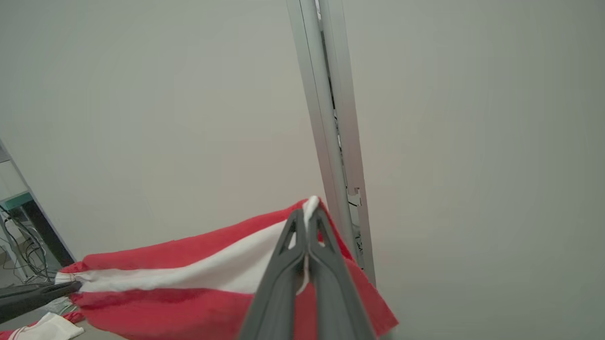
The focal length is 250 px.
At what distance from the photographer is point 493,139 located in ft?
1.040

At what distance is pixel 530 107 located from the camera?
29.2 centimetres

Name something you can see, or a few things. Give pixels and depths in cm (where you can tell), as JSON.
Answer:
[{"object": "metal post", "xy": [329, 143], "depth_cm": 39.4}, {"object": "garment", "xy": [192, 295]}]

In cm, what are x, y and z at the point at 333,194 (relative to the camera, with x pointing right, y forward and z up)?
(5.3, 41.9, -4.2)

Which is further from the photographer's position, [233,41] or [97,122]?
[97,122]

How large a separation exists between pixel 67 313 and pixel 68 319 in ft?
0.099

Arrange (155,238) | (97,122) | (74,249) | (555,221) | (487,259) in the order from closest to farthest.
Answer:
(555,221) < (487,259) < (97,122) < (155,238) < (74,249)

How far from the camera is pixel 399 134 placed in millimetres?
359

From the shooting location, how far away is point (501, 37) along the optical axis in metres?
0.284

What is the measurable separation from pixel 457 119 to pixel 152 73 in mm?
497

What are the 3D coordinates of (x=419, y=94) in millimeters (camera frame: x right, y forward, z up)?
(153, 334, 98)

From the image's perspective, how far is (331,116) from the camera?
380mm

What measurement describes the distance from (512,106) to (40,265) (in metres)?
2.007

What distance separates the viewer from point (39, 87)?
0.576 metres

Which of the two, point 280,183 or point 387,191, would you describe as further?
point 280,183

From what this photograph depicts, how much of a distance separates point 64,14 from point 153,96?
236mm

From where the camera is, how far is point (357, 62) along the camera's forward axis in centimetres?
34.9

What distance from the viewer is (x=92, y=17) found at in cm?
45.9
